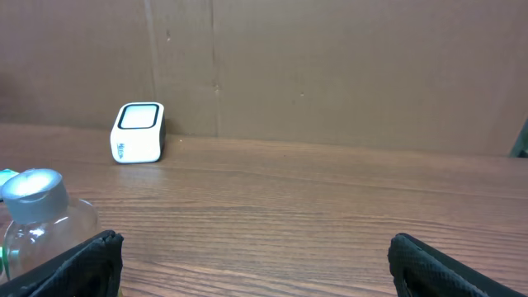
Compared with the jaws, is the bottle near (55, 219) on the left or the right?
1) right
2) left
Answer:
2
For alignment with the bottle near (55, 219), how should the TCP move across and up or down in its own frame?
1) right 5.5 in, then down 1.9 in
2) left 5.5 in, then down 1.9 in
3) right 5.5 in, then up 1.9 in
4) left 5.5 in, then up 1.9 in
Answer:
2
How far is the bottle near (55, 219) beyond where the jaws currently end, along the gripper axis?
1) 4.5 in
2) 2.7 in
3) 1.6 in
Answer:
2
